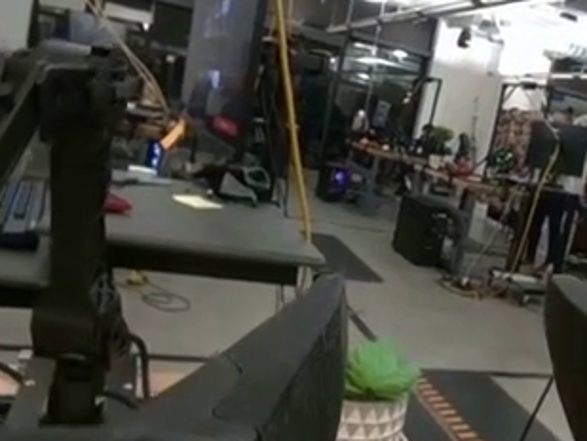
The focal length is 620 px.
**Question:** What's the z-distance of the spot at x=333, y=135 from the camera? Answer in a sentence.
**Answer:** I'd estimate 5.75 metres.

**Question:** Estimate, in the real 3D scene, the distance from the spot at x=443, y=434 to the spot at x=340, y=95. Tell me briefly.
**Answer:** About 3.78 metres, straight-line.

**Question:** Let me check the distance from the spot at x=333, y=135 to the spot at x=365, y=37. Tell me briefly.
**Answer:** 0.95 metres

